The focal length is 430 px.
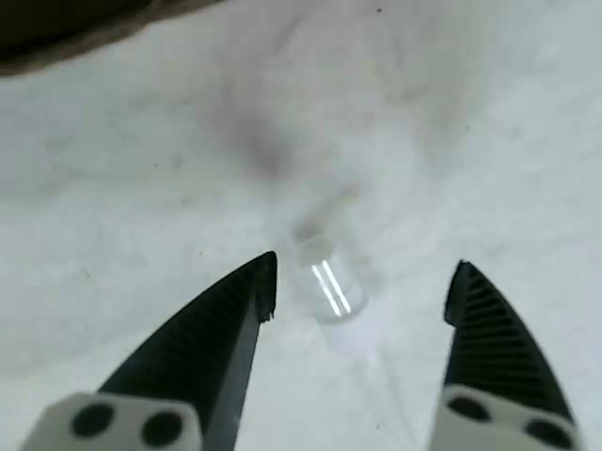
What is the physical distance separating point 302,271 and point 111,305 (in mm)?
86

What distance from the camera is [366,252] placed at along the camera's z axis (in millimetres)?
192

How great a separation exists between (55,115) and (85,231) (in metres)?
0.047

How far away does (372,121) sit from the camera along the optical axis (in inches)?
6.45

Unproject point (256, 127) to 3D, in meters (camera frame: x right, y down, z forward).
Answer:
(-0.015, -0.035, 0.163)

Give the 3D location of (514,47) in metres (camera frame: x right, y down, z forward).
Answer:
(0.084, -0.066, 0.165)

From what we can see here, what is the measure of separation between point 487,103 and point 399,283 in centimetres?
8.8

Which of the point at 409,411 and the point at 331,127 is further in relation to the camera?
the point at 409,411

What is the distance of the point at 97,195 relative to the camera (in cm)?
16.7

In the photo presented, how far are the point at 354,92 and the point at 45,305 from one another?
6.19 inches

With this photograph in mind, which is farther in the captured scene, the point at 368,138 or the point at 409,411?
the point at 409,411

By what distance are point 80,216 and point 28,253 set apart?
0.089 ft

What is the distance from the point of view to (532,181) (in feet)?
0.608

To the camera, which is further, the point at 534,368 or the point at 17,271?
the point at 17,271

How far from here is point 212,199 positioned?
174 millimetres

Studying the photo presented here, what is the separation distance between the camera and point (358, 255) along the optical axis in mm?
193

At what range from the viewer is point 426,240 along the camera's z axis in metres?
0.191

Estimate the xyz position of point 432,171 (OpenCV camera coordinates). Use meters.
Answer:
(0.056, -0.019, 0.176)

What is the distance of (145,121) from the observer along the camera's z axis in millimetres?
157

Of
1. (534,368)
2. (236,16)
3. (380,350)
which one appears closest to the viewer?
(534,368)

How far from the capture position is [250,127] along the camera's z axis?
16.3cm

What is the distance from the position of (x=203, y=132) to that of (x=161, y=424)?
11.1 centimetres

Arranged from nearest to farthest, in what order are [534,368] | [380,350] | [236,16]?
[534,368], [236,16], [380,350]
